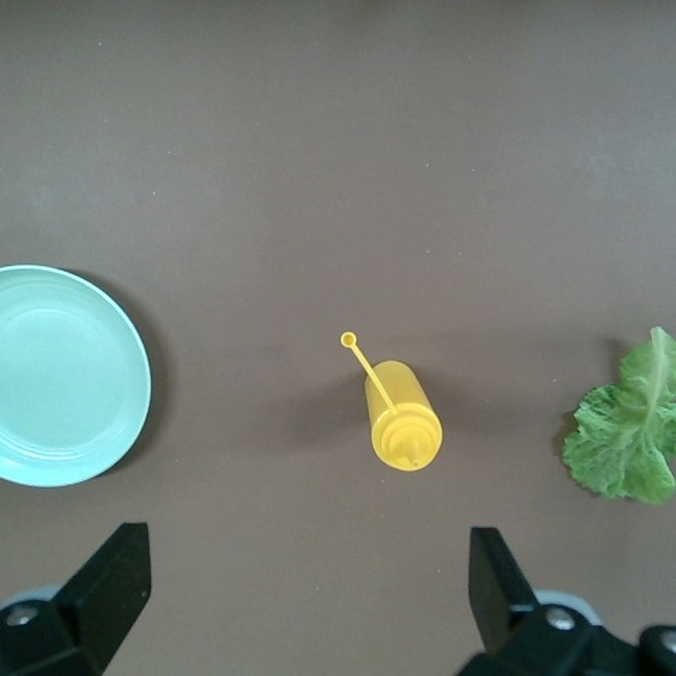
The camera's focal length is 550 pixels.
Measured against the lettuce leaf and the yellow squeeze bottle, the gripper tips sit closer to the yellow squeeze bottle.
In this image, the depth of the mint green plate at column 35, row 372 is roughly 0.49 metres.
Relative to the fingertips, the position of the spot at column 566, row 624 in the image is lower.
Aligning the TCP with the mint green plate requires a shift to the left.
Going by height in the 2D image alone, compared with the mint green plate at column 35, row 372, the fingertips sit lower.
